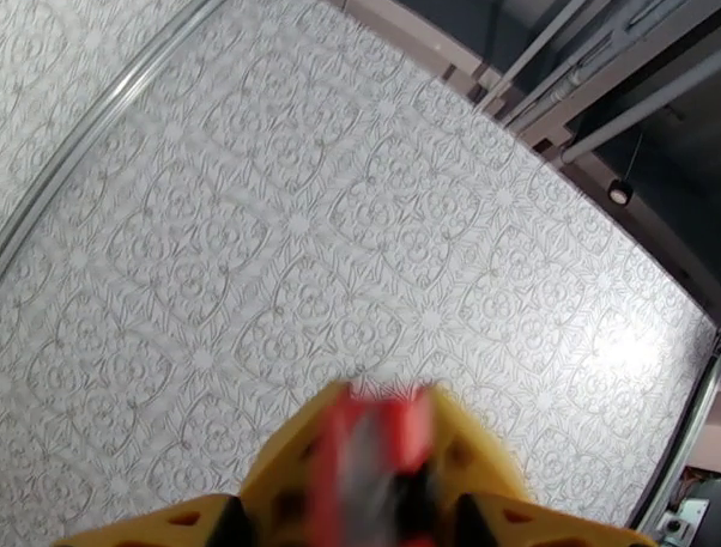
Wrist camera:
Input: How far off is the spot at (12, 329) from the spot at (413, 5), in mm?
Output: 3011 mm
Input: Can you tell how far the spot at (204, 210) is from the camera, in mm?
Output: The spot at (204, 210) sits about 624 mm away.
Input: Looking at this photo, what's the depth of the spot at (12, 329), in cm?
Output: 54.7 cm, roughly.
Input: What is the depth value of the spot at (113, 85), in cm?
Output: Roughly 58.1 cm from the viewpoint.
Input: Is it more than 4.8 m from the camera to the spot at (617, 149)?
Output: no
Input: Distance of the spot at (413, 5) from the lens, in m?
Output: The camera is 2.847 m from the spot at (413, 5).
